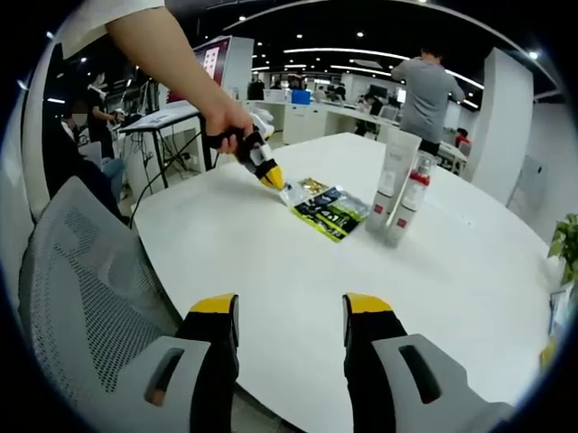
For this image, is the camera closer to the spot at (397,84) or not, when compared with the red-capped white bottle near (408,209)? No
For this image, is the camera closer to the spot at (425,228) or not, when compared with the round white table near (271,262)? No
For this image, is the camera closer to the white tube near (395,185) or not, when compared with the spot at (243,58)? Yes
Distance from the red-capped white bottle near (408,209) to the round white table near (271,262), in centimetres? 22.7 cm
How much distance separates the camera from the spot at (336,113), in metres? 2.425 m
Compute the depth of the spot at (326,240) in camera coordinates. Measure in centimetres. 31.6 cm
